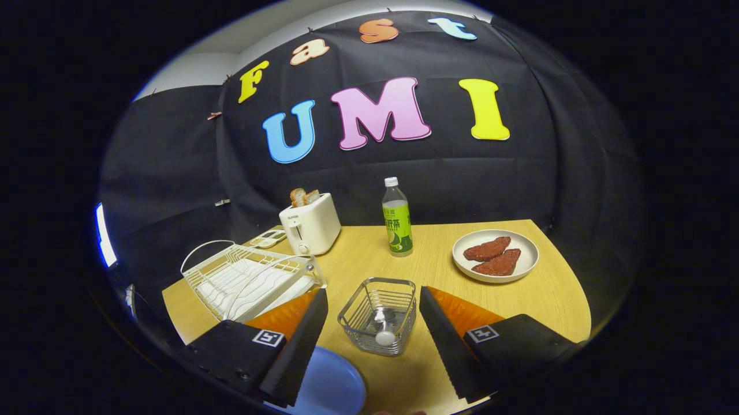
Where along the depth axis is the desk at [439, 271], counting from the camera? 368mm.
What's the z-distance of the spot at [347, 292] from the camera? 355mm.
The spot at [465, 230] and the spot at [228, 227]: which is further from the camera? The spot at [228, 227].
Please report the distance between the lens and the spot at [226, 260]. 543mm.
